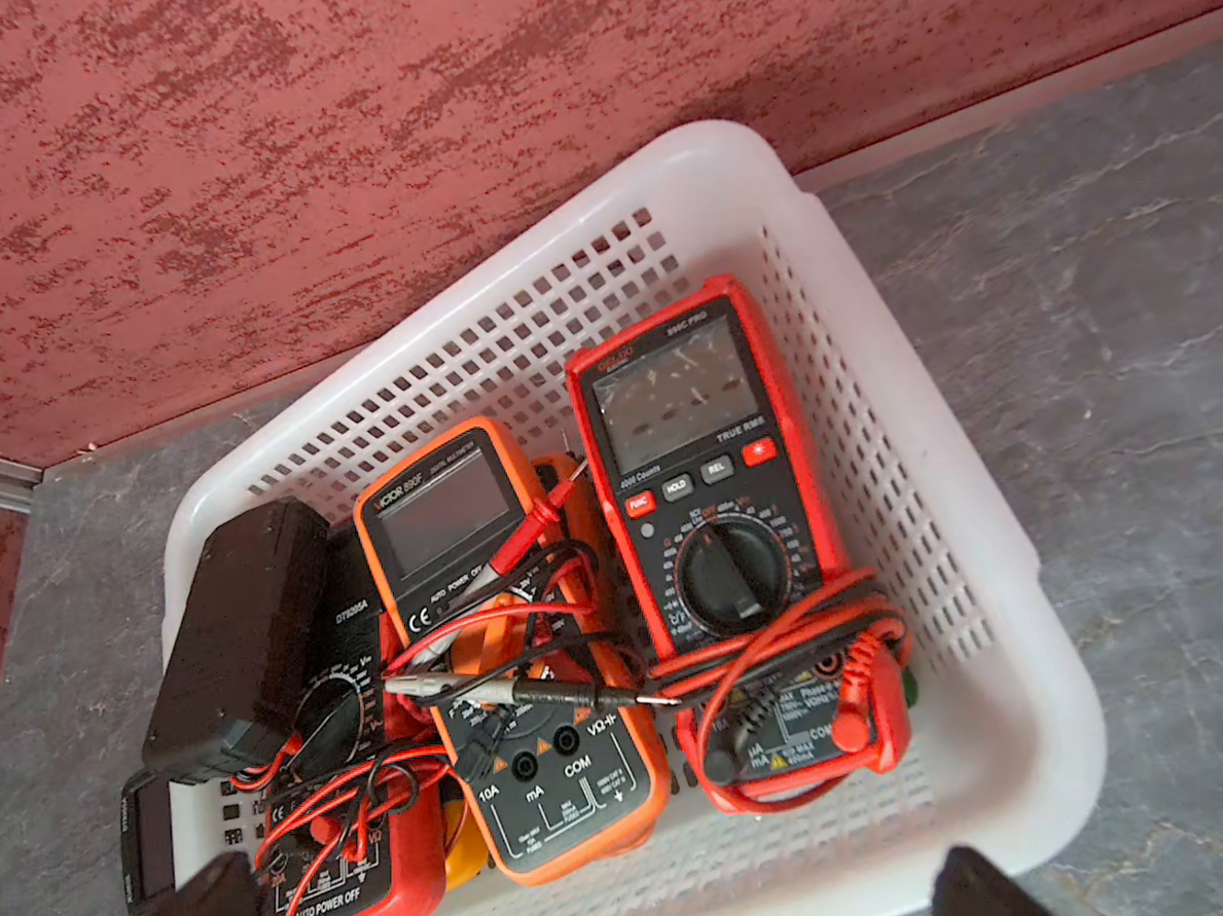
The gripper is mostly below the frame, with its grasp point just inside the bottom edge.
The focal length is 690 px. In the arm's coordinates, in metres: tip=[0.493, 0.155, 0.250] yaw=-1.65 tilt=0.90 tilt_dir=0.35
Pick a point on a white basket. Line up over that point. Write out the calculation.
White basket: at (731, 891)
Where the gripper would land: (820, 813)
Error right in the picture ≈ -0.024 m
Error up in the picture ≈ -0.021 m
Picture right, in the arm's axes = (cos(yaw), sin(yaw)) = (cos(-1.65), sin(-1.65)) = (-0.079, -0.997)
Picture up, in the arm's axes = (-sin(yaw), cos(yaw)) = (0.997, -0.079)
Move = error right × picture right + error up × picture up = -0.024 × (-0.079, -0.997) + (-0.021) × (0.997, -0.079) = (-0.019, 0.026) m
Target = tip + move = (0.493, 0.155) + (-0.019, 0.026) = (0.474, 0.181) m
Distance to move = √((-0.019)² + 0.026²) = 0.032 m
Lined up to begin with (within 0.02 m)? 0.032 ≥ 0.02, so no
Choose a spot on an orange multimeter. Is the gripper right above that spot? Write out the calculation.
Orange multimeter: at (560, 772)
Where the gripper would land: (820, 813)
Error right in the picture ≈ -0.090 m
Error up in the picture ≈ 0.011 m
Picture right, in the arm's axes = (cos(yaw), sin(yaw)) = (cos(-1.65), sin(-1.65)) = (-0.079, -0.997)
Picture up, in the arm's axes = (-sin(yaw), cos(yaw)) = (0.997, -0.079)
Move = error right × picture right + error up × picture up = -0.090 × (-0.079, -0.997) + 0.011 × (0.997, -0.079) = (0.018, 0.089) m
Target = tip + move = (0.493, 0.155) + (0.018, 0.089) = (0.511, 0.244) m
Distance to move = √(0.018² + 0.089²) = 0.091 m
Lined up (within 0.02 m)? 0.091 ≥ 0.02, so no
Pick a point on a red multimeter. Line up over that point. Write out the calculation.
Red multimeter: at (696, 438)
Where the gripper would land: (820, 813)
Error right in the picture ≈ -0.026 m
Error up in the picture ≈ 0.120 m
Picture right, in the arm's axes = (cos(yaw), sin(yaw)) = (cos(-1.65), sin(-1.65)) = (-0.079, -0.997)
Picture up, in the arm's axes = (-sin(yaw), cos(yaw)) = (0.997, -0.079)
Move = error right × picture right + error up × picture up = -0.026 × (-0.079, -0.997) + 0.120 × (0.997, -0.079) = (0.122, 0.016) m
Target = tip + move = (0.493, 0.155) + (0.122, 0.016) = (0.615, 0.171) m
Distance to move = √(0.122² + 0.016²) = 0.123 m
Lined up to begin with (within 0.02 m)? 0.123 ≥ 0.02, so no
